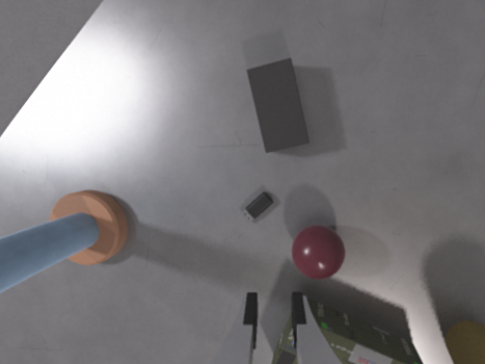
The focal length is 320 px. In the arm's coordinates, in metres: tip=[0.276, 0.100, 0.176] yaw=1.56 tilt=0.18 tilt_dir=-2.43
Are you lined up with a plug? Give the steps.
Plug: pixel (256, 207)
Going straight down, the gripper lands at: (296, 209)
Offset right in the picture ≈ -0.044 m
Offset up in the picture ≈ 0.004 m
Picture right, in the arm's axes = (cos(yaw), sin(yaw)) = (cos(1.56), sin(1.56)) = (0.011, 1.000)
Picture up, in the arm's axes = (-sin(yaw), cos(yaw)) = (-1.000, 0.011)
Move = offset right × picture right + offset up × picture up = -0.044 × (0.011, 1.000) + 0.004 × (-1.000, 0.011) = (-0.004, -0.044) m
Target = tip + move = (0.276, 0.100) + (-0.004, -0.044) = (0.272, 0.056) m
Distance to move = √((-0.004)² + (-0.044)²) = 0.044 m
Lined up (within 0.02 m)? 0.044 ≥ 0.02, so no
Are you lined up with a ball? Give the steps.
Ball: pixel (318, 252)
Going straight down, the gripper lands at: (296, 209)
Offset right in the picture ≈ 0.024 m
Offset up in the picture ≈ -0.030 m
Picture right, in the arm's axes = (cos(yaw), sin(yaw)) = (cos(1.56), sin(1.56)) = (0.011, 1.000)
Picture up, in the arm's axes = (-sin(yaw), cos(yaw)) = (-1.000, 0.011)
Move = offset right × picture right + offset up × picture up = 0.024 × (0.011, 1.000) + (-0.030) × (-1.000, 0.011) = (0.030, 0.024) m
Target = tip + move = (0.276, 0.100) + (0.030, 0.024) = (0.306, 0.124) m
Distance to move = √(0.030² + 0.024²) = 0.038 m
Lined up (within 0.02 m)? 0.038 ≥ 0.02, so no
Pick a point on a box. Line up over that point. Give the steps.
Box: pixel (363, 355)
Going straight down, the gripper lands at: (296, 209)
Offset right in the picture ≈ 0.072 m
Offset up in the picture ≈ -0.142 m
Picture right, in the arm's axes = (cos(yaw), sin(yaw)) = (cos(1.56), sin(1.56)) = (0.011, 1.000)
Picture up, in the arm's axes = (-sin(yaw), cos(yaw)) = (-1.000, 0.011)
Move = offset right × picture right + offset up × picture up = 0.072 × (0.011, 1.000) + (-0.142) × (-1.000, 0.011) = (0.143, 0.070) m
Target = tip + move = (0.276, 0.100) + (0.143, 0.070) = (0.419, 0.170) m
Distance to move = √(0.143² + 0.070²) = 0.159 m
Already lined up (within 0.02 m)? 0.159 ≥ 0.02, so no
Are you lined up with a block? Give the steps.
Block: pixel (278, 105)
Going straight down, the gripper lands at: (296, 209)
Offset right in the picture ≈ -0.017 m
Offset up in the picture ≈ 0.113 m
Picture right, in the arm's axes = (cos(yaw), sin(yaw)) = (cos(1.56), sin(1.56)) = (0.011, 1.000)
Picture up, in the arm's axes = (-sin(yaw), cos(yaw)) = (-1.000, 0.011)
Move = offset right × picture right + offset up × picture up = -0.017 × (0.011, 1.000) + 0.113 × (-1.000, 0.011) = (-0.113, -0.016) m
Target = tip + move = (0.276, 0.100) + (-0.113, -0.016) = (0.163, 0.084) m
Distance to move = √((-0.113)² + (-0.016)²) = 0.114 m
Lined up (within 0.02 m)? 0.114 ≥ 0.02, so no
